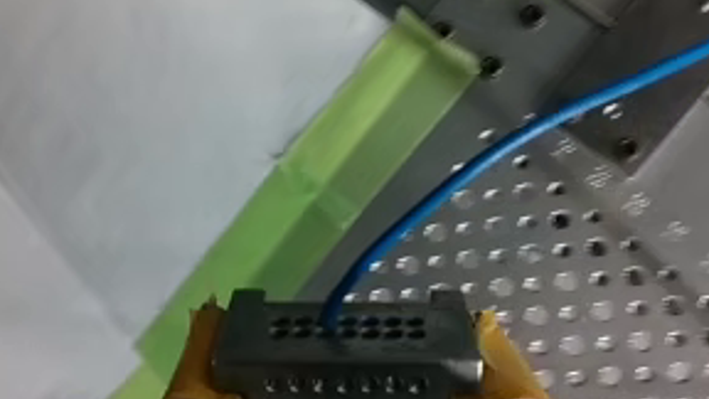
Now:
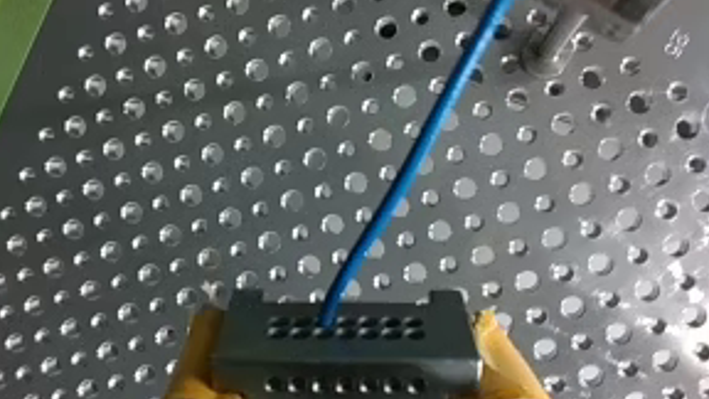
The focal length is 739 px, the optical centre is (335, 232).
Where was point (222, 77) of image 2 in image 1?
hidden
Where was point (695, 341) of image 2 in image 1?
out of view
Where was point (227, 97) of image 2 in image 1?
hidden
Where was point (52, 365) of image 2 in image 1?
out of view
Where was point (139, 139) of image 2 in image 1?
hidden
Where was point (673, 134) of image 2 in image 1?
out of view
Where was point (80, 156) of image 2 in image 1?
hidden
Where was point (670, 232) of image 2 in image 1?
out of view
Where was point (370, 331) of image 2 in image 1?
on the gripper
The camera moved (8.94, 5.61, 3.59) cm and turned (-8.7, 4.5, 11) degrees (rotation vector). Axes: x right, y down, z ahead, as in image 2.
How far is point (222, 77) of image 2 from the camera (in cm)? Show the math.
Same point in image 1: hidden, so can't triangulate
Depth ≈ 31.3 cm
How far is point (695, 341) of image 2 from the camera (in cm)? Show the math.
Same point in image 1: out of view, so can't triangulate
Depth ≈ 28.9 cm
